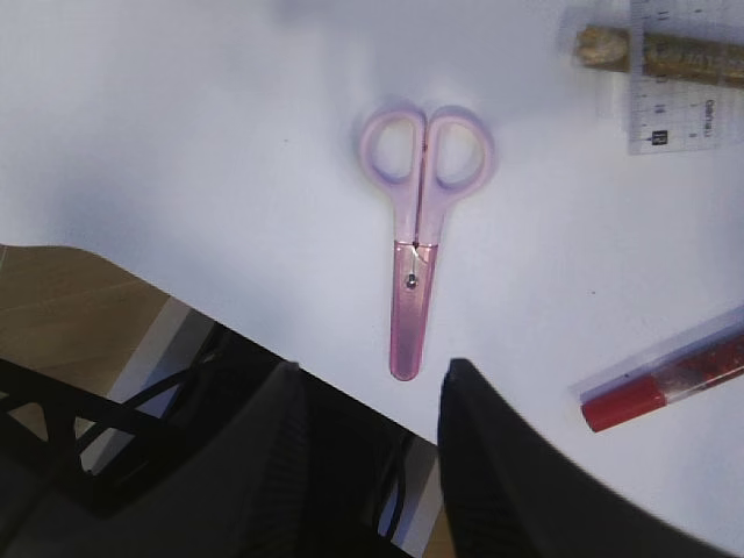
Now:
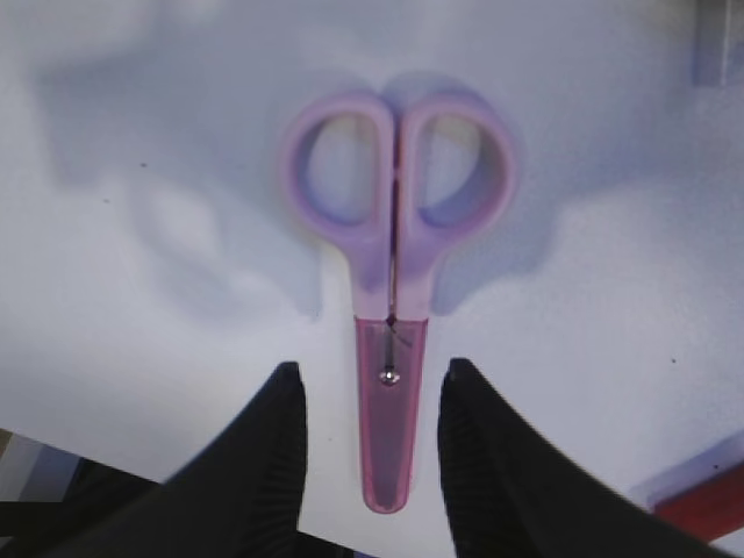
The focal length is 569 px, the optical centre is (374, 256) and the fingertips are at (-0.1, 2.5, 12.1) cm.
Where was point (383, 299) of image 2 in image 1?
[411, 230]
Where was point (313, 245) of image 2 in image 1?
[372, 194]
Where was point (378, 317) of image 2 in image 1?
[407, 242]
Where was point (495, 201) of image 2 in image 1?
[480, 176]
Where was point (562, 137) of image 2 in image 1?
[518, 141]
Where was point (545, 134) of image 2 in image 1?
[509, 139]
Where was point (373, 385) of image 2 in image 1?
[402, 287]
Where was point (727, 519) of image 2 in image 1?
[640, 408]
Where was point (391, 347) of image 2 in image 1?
[414, 262]
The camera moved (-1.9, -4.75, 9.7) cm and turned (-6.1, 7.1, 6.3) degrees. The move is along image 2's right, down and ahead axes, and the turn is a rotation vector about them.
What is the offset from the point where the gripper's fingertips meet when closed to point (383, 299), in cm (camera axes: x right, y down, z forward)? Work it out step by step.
In image 1: (411, 230)
Lens distortion: small
With the camera's turn undone = (411, 230) rotated by (6.1, -7.1, -6.3) degrees = (334, 169)
Shift in y = 169 − 299 = -130 px
Pixels from centre = 169 − 256 = -87 px
Depth = (focal length × move down − pixels from centre × move ahead) / shift = (569 × (-4.75) − (-87) × 9.7) / (-130) = (-2702.75 − (-843.9)) / (-130) = -1858.85 / (-130) = 14.3 cm
Right of the camera = (x − centre x) × depth / focal length = (383 − 374) × 14.3 / 569 = 0.2 cm
Down from the camera = (y − centre y) × depth / focal length = (299 − 256) × 14.3 / 569 = 1.1 cm
From the fingertips = (right, down, depth) − fingertips = (0.2, 1.1, 14.3) − (-0.1, 2.5, 12.1) = (0.3, -1.4, 2.2) cm
Between the fingers? no
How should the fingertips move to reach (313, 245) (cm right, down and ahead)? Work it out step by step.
In image 1: (372, 194)
Lens distortion: small
With the camera's turn undone = (372, 194) rotated by (6.1, -7.1, -6.3) degrees = (290, 136)
Shift in y = 136 − 245 = -109 px
Pixels from centre = 136 − 256 = -120 px
Depth = (focal length × move down − pixels from centre × move ahead) / shift = (569 × (-4.75) − (-120) × 9.7) / (-109) = (-2702.75 − (-1164)) / (-109) = -1538.75 / (-109) = 14.1 cm
Right of the camera = (x − centre x) × depth / focal length = (313 − 374) × 14.1 / 569 = -1.5 cm
Down from the camera = (y − centre y) × depth / focal length = (245 − 256) × 14.1 / 569 = -0.3 cm
From the fingertips = (right, down, depth) − fingertips = (-1.5, -0.3, 14.1) − (-0.1, 2.5, 12.1) = (-1.4, -2.8, 2.0) cm
Between the fingers? no
